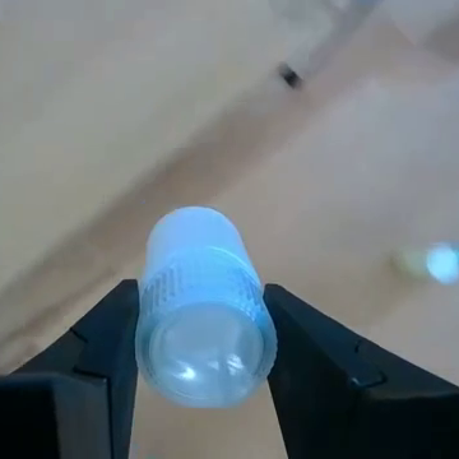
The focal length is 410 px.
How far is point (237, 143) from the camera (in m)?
0.400
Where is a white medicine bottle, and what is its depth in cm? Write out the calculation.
Pixel: (203, 313)
Opposite edges: (139, 307), (265, 307)
Size in the image = 265 - 139 = 126 px
Real size ≈ 2.7 cm
Depth = focal length * real size / size in the image = 410 * 2.7 / 126 = 8.8 cm
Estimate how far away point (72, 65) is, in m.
0.252
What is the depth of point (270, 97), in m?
0.401
